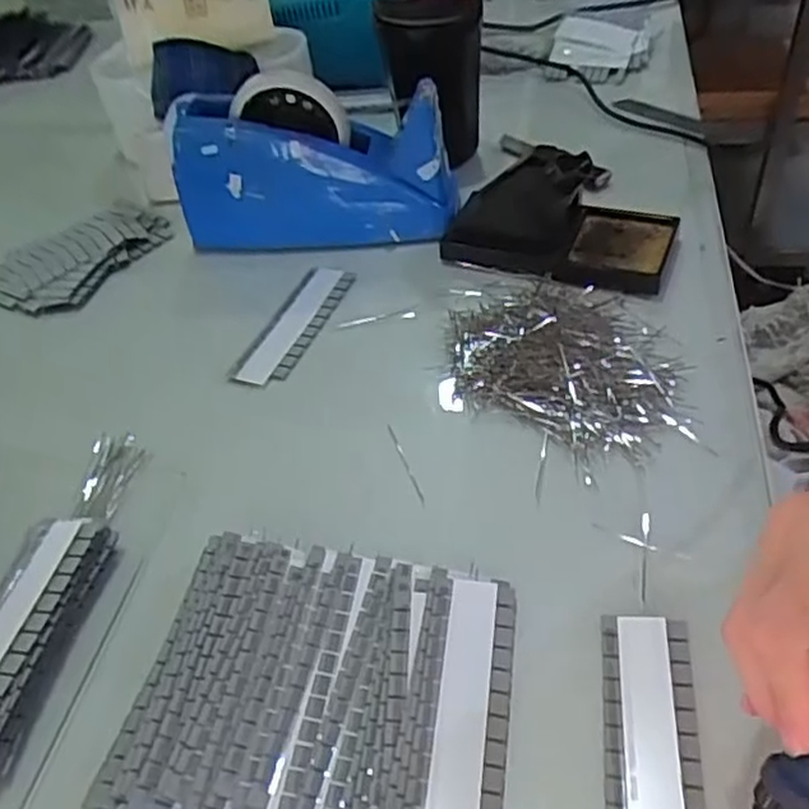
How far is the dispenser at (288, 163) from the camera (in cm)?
58.4
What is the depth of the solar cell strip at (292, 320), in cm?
54.7
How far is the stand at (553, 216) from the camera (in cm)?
54.7
